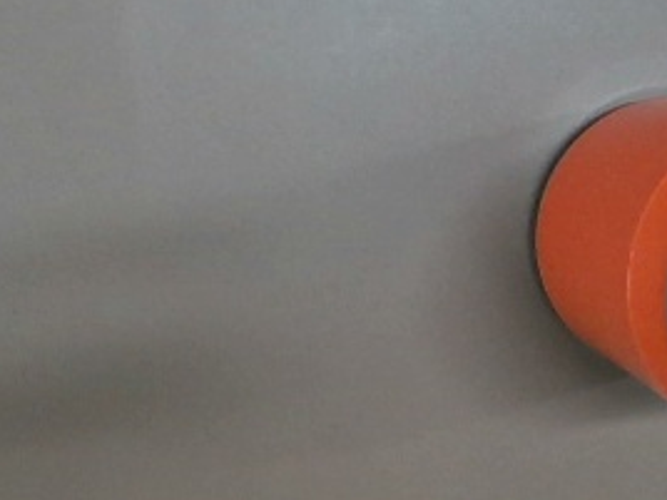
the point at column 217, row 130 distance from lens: 63.3 centimetres
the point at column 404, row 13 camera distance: 62.7 centimetres
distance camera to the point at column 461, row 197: 65.2 centimetres
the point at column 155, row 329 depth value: 65.6 centimetres
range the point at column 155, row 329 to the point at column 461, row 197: 22.5 centimetres
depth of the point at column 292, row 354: 66.5 centimetres
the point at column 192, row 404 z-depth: 66.7 centimetres
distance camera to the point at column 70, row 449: 66.7 centimetres
